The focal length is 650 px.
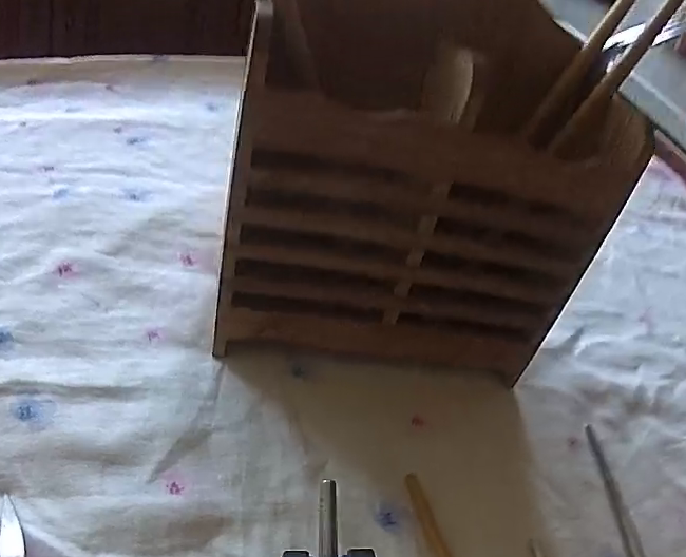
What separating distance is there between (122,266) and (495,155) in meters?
0.173

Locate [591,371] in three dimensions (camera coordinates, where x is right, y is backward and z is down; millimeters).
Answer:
(129, -318, 44)

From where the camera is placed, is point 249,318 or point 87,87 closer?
point 249,318

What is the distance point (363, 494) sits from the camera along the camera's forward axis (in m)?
0.226

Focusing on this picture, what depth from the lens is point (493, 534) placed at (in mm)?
225

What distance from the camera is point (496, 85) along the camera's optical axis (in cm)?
25.8

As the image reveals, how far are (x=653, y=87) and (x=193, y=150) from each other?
57.0 cm

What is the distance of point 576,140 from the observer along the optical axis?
24.9cm

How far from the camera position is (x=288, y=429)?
241 mm

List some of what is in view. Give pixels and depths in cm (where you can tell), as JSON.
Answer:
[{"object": "slatted wooden utensil holder", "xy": [405, 239], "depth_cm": 23.8}, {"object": "thin metal chopstick", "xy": [326, 524]}]

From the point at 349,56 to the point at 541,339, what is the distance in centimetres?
14.4

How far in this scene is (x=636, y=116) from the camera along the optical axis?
0.740 ft

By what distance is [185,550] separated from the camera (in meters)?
0.191

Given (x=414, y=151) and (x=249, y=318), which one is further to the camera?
(x=249, y=318)

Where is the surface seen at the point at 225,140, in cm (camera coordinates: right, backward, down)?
(-7.3, -40.3, -8.9)

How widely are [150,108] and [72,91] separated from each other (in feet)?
0.206

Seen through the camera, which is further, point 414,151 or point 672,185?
point 672,185

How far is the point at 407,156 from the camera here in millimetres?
215
